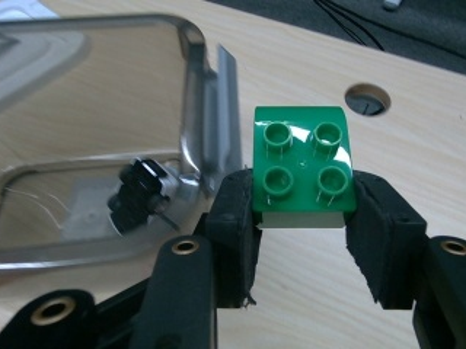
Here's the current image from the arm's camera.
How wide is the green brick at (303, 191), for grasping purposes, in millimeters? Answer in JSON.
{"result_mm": 30}
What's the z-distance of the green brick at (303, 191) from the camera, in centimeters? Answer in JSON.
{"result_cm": 9.4}
